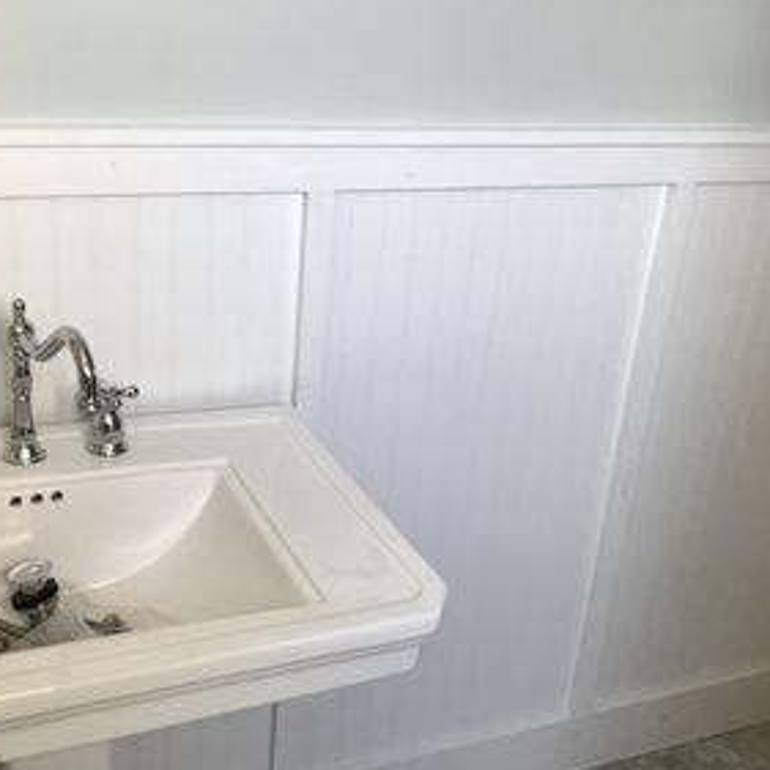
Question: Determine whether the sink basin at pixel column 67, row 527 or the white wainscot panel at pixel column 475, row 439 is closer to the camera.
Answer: Closer: the sink basin

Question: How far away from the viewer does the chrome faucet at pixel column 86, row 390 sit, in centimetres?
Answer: 204.0 centimetres from the camera.

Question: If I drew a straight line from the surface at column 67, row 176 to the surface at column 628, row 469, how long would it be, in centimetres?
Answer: Roughly 92.7 centimetres in a straight line.

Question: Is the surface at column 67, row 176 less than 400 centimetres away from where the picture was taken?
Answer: Yes.

